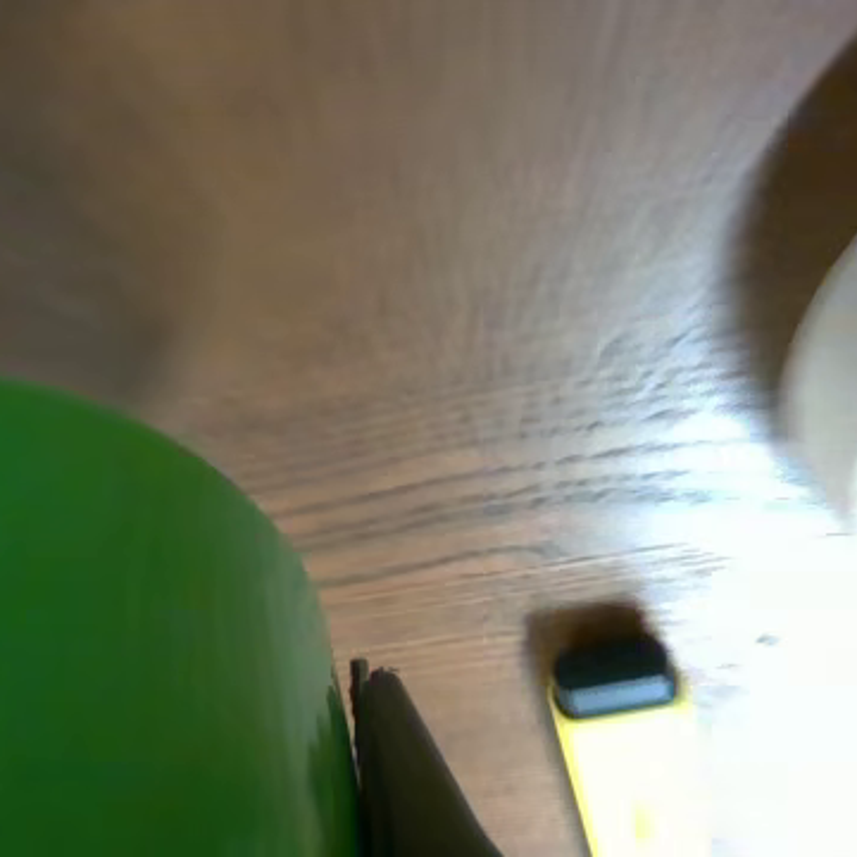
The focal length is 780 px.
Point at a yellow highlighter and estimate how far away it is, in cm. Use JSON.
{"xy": [620, 698], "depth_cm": 14.1}
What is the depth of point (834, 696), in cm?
14.9
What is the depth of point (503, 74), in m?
0.093
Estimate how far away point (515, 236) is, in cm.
10.3
